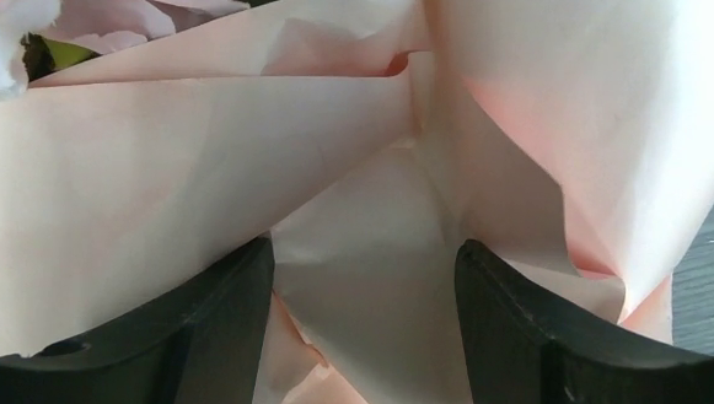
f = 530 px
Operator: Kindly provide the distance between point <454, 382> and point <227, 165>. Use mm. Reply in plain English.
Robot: Close to 83 millimetres.
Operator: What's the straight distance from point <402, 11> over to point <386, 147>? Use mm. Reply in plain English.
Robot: I'd say 32 millimetres.
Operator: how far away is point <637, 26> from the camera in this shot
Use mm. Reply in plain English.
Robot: It's 110 millimetres away.
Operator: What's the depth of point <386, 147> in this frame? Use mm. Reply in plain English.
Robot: I'd say 131 millimetres.
